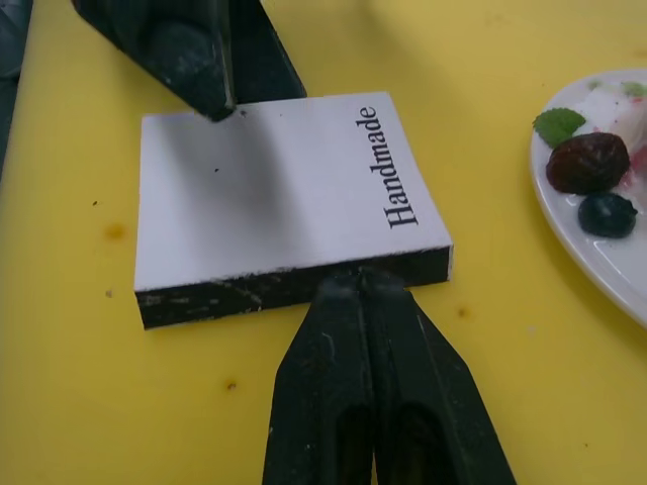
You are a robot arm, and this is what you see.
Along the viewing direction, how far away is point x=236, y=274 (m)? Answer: 0.098 metres
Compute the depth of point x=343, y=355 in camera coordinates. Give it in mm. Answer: 65 millimetres
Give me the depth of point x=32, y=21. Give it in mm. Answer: 169 millimetres
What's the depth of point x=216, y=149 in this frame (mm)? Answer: 120 millimetres
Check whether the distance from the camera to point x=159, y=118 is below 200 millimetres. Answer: yes
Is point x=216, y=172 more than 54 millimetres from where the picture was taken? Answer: yes
